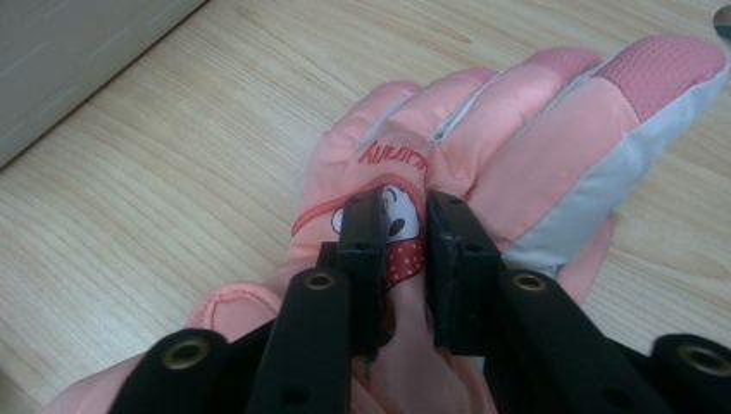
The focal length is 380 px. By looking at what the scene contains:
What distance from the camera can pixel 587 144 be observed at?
0.088 meters

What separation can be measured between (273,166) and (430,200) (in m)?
0.115

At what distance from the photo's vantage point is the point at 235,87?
0.713ft

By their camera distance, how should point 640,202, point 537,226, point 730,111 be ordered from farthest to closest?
point 730,111 → point 640,202 → point 537,226

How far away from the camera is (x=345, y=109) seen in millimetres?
209

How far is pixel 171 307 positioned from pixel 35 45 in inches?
5.51

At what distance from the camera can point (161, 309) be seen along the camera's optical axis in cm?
16.8

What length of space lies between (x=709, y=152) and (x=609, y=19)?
100 millimetres

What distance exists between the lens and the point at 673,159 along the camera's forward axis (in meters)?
0.192

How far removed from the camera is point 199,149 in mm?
201

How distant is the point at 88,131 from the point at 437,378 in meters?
0.224

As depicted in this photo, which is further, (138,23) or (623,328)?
(138,23)

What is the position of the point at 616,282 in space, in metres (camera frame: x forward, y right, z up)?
(0.168, 0.113, -0.034)

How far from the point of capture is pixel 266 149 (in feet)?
0.656

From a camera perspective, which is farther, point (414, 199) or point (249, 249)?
point (249, 249)

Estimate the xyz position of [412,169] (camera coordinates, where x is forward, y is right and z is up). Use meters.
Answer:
(0.114, 0.015, 0.011)

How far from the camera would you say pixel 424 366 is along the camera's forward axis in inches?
3.36

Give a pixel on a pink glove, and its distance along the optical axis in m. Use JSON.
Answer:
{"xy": [533, 121], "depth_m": 0.100}
